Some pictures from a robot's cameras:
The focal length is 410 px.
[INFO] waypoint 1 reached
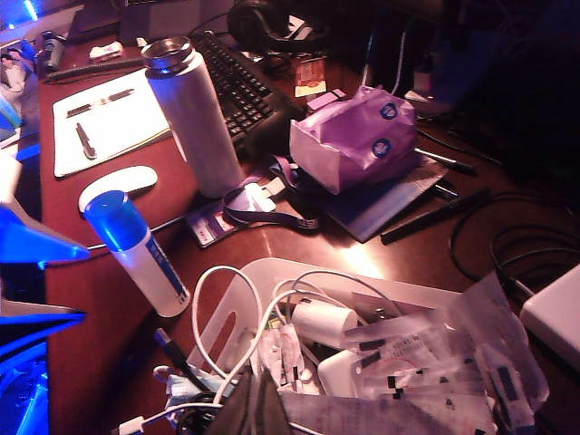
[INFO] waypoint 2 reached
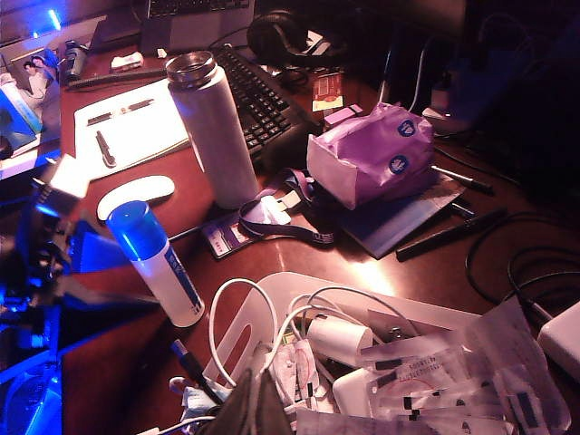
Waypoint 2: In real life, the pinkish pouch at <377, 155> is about 15.8 cm long.
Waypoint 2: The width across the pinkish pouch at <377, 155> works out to 10.5 cm.
